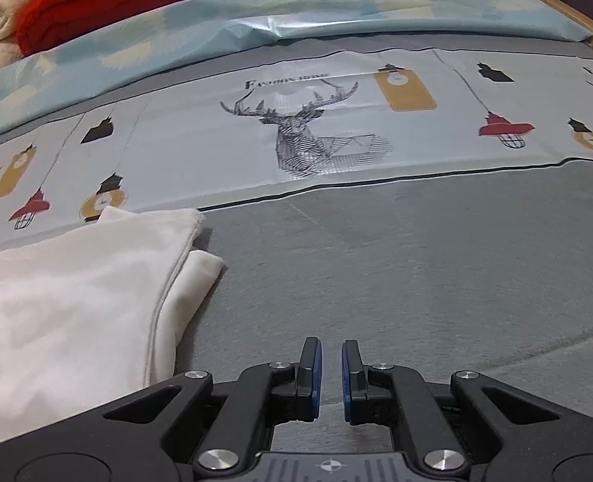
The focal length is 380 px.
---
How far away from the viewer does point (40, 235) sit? Approx. 38.6 centimetres
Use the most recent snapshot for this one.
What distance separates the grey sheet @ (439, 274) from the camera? Approx. 28.4 centimetres
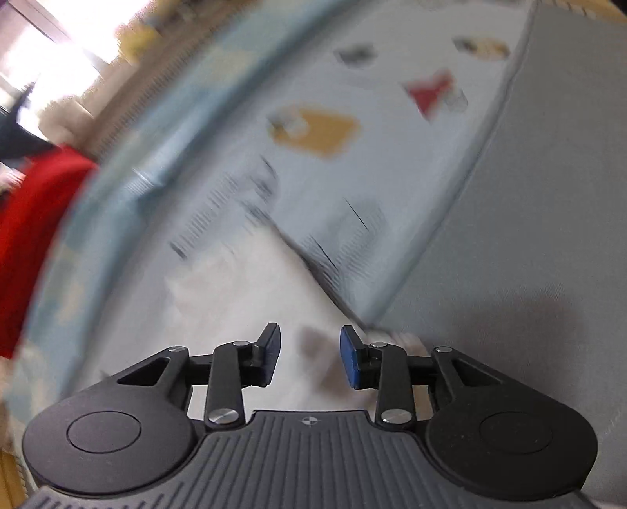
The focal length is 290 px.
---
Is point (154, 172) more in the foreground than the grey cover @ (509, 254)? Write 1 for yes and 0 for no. 0
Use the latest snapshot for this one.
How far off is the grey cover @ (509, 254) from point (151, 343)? Approx. 38.8 centimetres
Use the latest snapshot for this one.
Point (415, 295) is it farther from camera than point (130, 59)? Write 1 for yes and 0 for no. 0
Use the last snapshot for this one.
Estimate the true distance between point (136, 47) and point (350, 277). Approx. 116.6 centimetres
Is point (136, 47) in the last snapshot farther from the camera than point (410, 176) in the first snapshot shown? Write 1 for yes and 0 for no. 1
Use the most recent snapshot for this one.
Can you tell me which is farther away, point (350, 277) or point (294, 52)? Point (294, 52)
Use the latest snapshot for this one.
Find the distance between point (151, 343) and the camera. Approx. 32.1 centimetres
